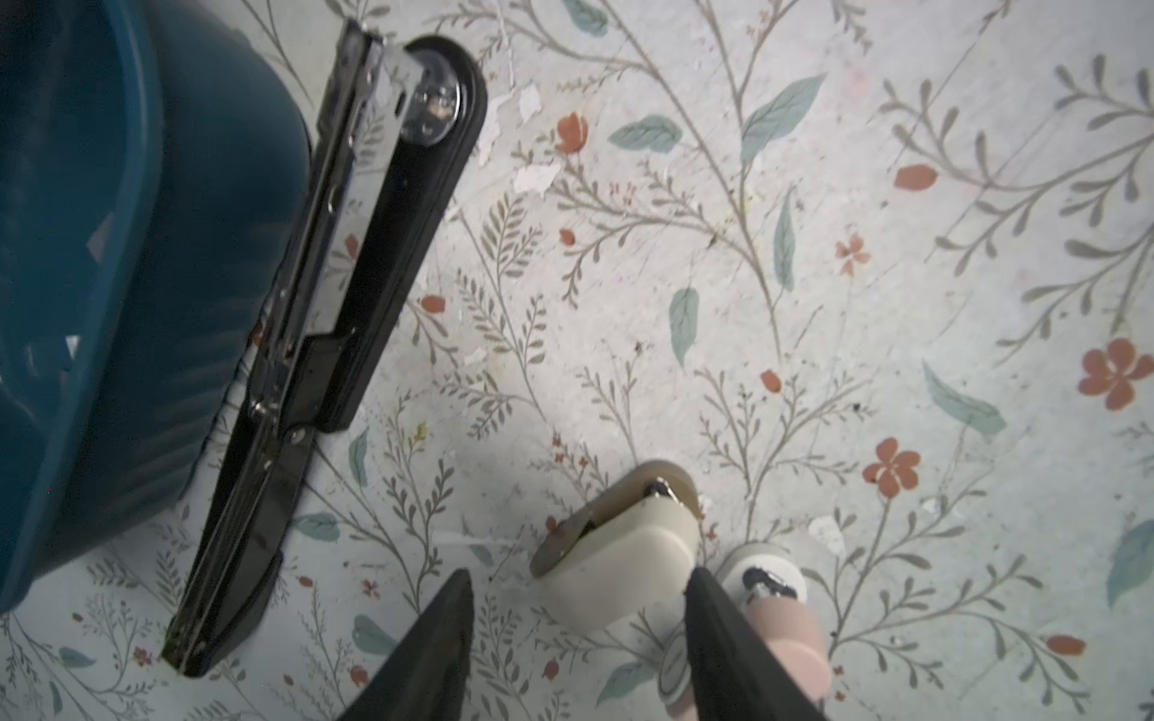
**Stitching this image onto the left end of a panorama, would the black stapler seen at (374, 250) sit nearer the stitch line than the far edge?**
no

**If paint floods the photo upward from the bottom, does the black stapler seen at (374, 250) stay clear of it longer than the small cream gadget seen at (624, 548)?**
yes

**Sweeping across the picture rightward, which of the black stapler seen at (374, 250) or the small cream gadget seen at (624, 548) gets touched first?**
the black stapler

